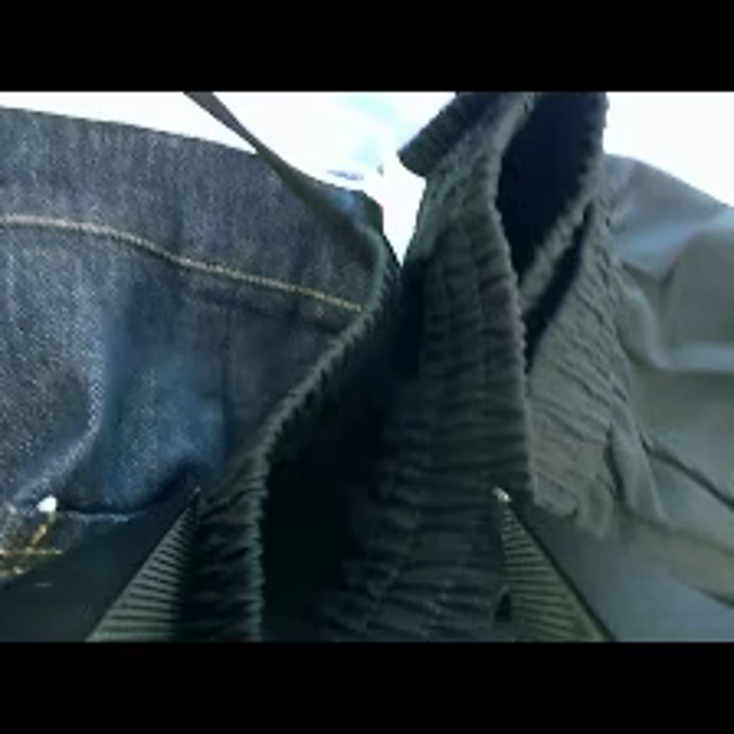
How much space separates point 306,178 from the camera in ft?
0.739

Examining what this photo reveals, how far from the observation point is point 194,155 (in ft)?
0.703

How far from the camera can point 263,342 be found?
8.88 inches

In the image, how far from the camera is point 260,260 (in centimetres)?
22.4

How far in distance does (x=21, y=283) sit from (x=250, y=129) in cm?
7.5

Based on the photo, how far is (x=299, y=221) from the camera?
0.746 feet

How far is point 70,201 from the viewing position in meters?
0.200

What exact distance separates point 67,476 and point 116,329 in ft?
0.130

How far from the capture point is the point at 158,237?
0.688 feet

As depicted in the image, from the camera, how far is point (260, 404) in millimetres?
226

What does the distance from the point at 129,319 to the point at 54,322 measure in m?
0.019

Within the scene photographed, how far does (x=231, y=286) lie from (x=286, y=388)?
0.111 feet

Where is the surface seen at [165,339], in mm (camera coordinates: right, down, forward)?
(-47, -11, 208)

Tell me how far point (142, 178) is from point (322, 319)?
0.210 ft

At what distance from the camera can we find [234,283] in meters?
0.220

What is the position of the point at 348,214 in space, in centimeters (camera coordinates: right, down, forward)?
(0.2, -4.9, 23.0)

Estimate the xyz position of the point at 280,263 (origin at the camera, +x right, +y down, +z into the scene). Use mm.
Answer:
(-18, -34, 226)

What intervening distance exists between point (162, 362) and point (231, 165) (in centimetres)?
5.9
